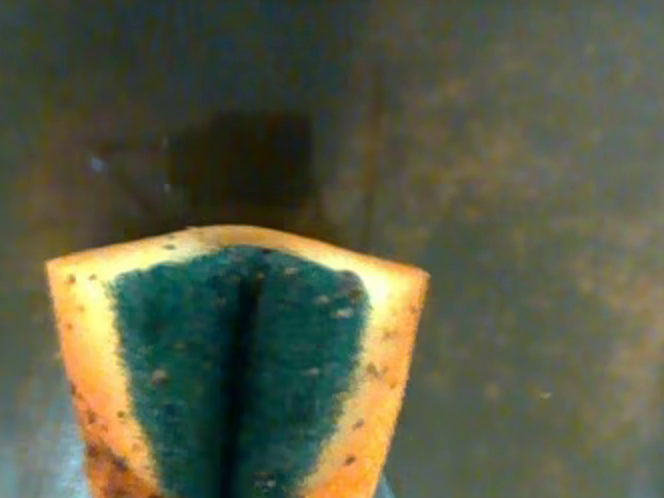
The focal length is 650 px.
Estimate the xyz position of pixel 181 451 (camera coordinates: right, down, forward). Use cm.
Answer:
(-1.8, 2.5, 7.6)

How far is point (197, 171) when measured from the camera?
0.134m

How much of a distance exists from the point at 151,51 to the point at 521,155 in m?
0.079

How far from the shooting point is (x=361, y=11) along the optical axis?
0.444 ft

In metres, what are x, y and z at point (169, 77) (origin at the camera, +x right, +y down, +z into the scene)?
(-0.033, -0.035, 0.131)

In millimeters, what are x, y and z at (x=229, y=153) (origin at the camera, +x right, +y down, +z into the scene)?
(-22, -20, 135)

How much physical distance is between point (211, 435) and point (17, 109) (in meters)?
0.087

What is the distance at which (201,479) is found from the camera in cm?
7.6

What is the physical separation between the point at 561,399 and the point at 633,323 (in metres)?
0.023

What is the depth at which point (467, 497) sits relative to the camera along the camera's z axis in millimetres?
154

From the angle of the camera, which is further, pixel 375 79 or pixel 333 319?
pixel 375 79

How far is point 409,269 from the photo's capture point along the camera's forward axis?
14.4cm

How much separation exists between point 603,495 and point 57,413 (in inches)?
4.99

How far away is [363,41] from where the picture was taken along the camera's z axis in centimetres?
13.6

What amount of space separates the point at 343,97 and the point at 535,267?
2.18 inches

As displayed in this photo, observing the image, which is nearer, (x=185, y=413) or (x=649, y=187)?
(x=185, y=413)

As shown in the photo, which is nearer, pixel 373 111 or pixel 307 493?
pixel 307 493

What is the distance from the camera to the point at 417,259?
14.4 centimetres

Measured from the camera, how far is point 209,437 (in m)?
0.078

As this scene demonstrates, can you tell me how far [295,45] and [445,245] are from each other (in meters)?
0.052

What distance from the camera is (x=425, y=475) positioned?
0.497 ft
